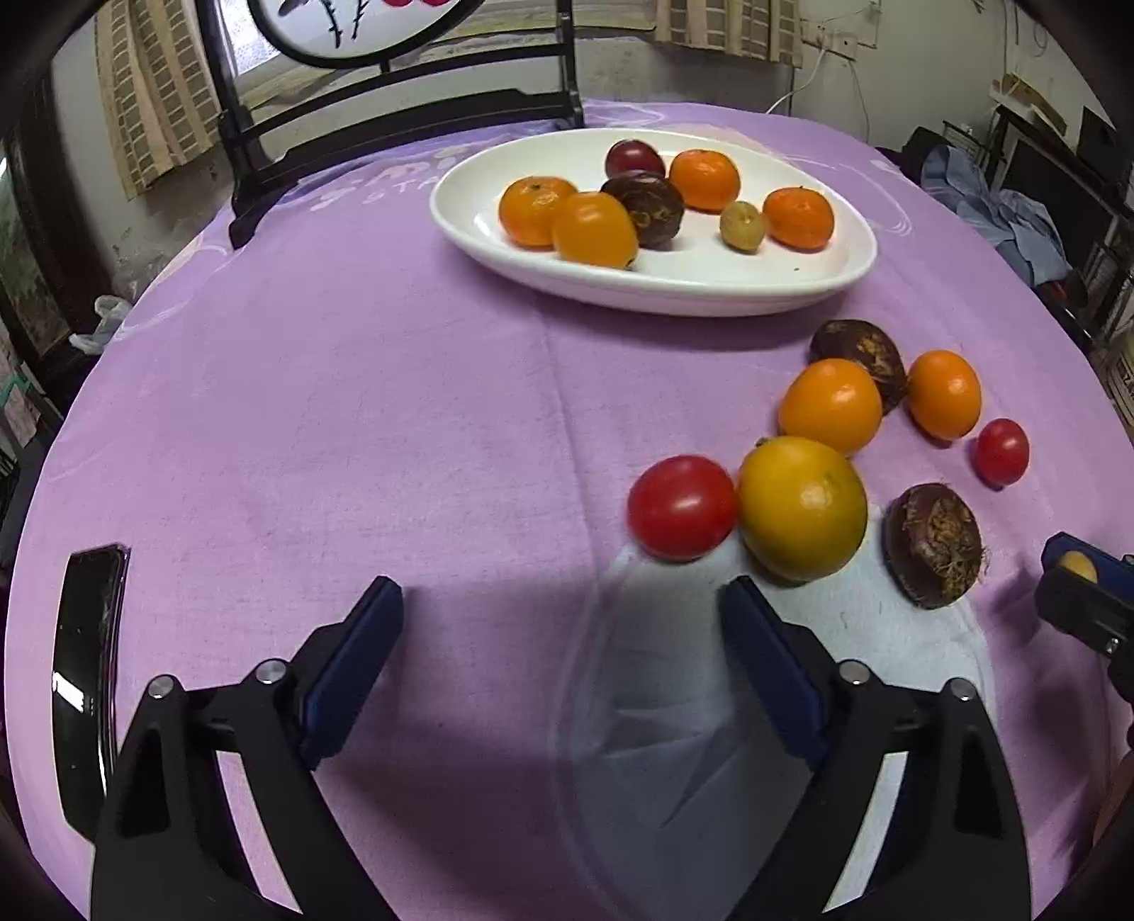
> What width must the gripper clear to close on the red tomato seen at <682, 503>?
3cm
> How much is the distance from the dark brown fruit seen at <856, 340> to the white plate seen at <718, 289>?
6cm
